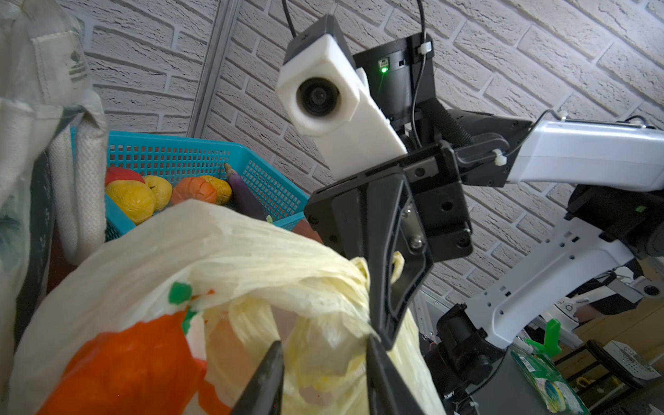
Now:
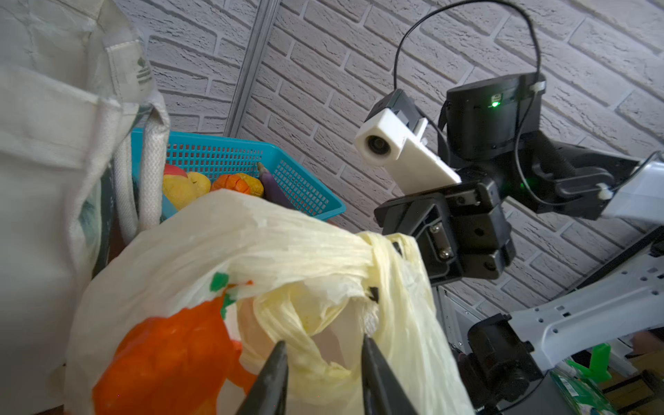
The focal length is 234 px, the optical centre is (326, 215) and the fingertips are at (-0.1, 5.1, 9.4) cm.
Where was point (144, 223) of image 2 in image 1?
[85, 238]
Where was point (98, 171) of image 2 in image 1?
[7, 185]
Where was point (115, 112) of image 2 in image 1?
[25, 118]
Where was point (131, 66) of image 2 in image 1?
[62, 61]
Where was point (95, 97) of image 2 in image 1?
[1, 99]
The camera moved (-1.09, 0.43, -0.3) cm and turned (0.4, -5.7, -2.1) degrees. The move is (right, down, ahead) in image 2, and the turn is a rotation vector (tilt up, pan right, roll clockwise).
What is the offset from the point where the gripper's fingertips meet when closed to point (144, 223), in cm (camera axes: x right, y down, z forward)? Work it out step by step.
In image 1: (85, 238)
Lens distortion: small
Without the rotation = (85, 238) rotated by (-0.4, 5.7, 2.1) degrees = (128, 230)
Disparity in x = 128 - 144 = -16 px
Pixels from centre = 128 - 326 = -198 px
Depth = (focal length · move right - pixels from centre · move ahead) / disparity = (234 · (-1.09) - (-198) · (-0.3)) / (-16) = (-255.06 - 59.4) / (-16) = -314.46 / (-16) = 19.7 cm
Right of the camera = (x - centre x) · depth / focal length = (144 - 326) · 19.7 / 234 = -15.3 cm
Down from the camera = (y - centre y) · depth / focal length = (223 - 215) · 19.7 / 234 = 0.7 cm
From the fingertips = (right, down, depth) - fingertips = (-15.3, 0.7, 19.7) - (-0.1, 5.1, 9.4) = (-15.2, -4.4, 10.3) cm
Is that point where the fingertips would close? no
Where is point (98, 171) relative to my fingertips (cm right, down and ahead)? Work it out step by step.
In image 1: (7, 185)
Lens distortion: small
Without the rotation = (7, 185) rotated by (-0.4, 5.7, 2.1) degrees = (67, 180)
Disparity in x = 67 - 98 = -31 px
Pixels from centre = 67 - 326 = -259 px
Depth = (focal length · move right - pixels from centre · move ahead) / disparity = (234 · (-1.09) - (-259) · (-0.3)) / (-31) = (-255.06 - 77.7) / (-31) = -332.76 / (-31) = 10.7 cm
Right of the camera = (x - centre x) · depth / focal length = (98 - 326) · 10.7 / 234 = -10.4 cm
Down from the camera = (y - centre y) · depth / focal length = (171 - 215) · 10.7 / 234 = -2.0 cm
From the fingertips = (right, down, depth) - fingertips = (-10.4, -2.0, 10.7) - (-0.1, 5.1, 9.4) = (-10.3, -7.1, 1.3) cm
Is that point where the fingertips would close? no
